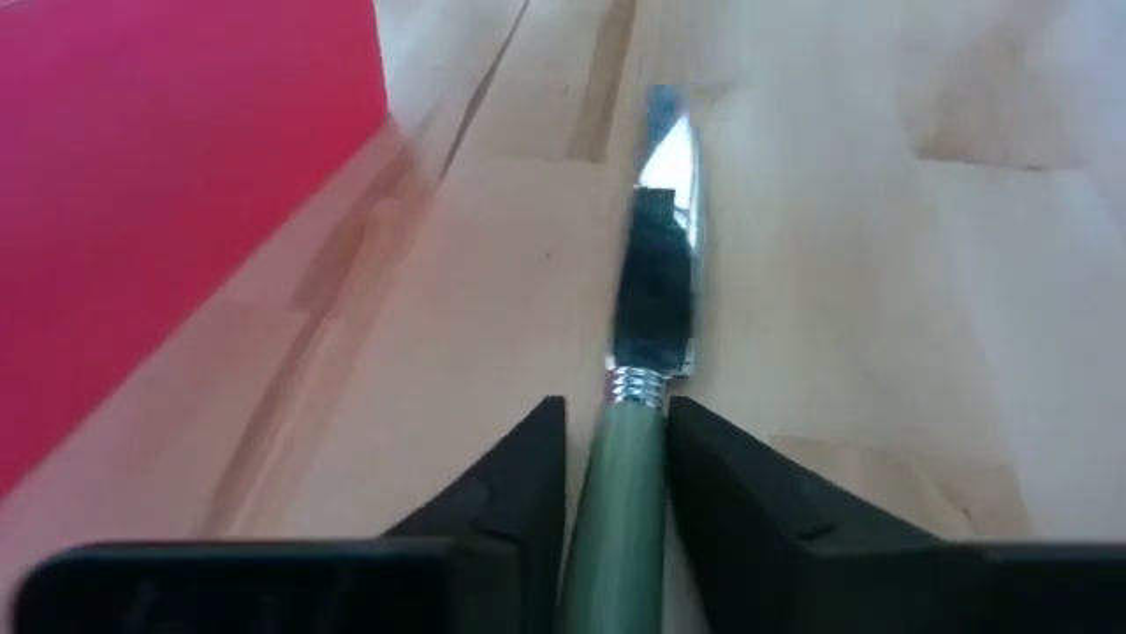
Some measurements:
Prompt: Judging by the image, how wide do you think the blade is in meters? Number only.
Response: 0.013

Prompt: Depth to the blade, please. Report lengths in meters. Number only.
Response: 0.106

